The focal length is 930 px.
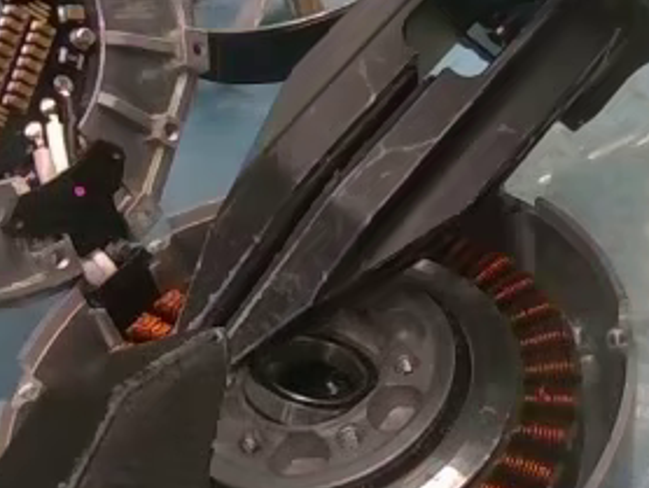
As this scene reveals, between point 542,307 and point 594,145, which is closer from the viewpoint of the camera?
point 542,307

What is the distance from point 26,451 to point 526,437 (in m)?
0.074

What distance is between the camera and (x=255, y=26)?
0.807 ft

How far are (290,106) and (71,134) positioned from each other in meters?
0.049

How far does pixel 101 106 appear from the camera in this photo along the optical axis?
16.1 centimetres

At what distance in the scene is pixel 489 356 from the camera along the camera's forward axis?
134 millimetres

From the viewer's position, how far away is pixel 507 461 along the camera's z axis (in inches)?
4.79

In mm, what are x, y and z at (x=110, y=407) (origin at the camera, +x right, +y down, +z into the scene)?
(-17, 13, 76)

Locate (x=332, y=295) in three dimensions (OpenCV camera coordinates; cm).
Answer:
(0.1, 0.7, 12.1)

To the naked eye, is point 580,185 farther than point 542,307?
Yes

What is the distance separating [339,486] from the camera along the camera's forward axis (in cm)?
12.0

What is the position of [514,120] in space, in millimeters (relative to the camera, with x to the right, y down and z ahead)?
(25, -17, 122)

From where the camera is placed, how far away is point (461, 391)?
0.426ft

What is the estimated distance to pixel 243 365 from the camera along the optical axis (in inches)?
5.23

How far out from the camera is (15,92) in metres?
0.153

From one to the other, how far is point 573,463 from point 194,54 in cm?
9.6

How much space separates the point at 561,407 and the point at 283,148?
53 millimetres

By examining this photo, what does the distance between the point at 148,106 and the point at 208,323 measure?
0.052 metres

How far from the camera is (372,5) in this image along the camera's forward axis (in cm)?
12.8

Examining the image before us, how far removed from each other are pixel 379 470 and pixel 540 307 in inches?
1.48
